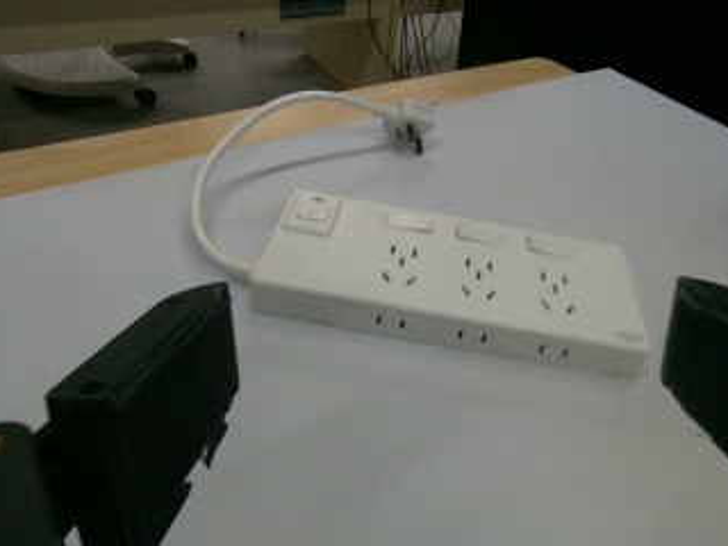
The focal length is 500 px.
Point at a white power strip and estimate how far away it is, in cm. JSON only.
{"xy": [371, 267], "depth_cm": 27.3}
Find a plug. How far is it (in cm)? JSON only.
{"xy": [410, 117], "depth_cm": 38.8}
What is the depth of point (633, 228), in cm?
37.3
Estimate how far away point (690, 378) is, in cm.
8.7
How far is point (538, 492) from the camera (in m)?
0.218
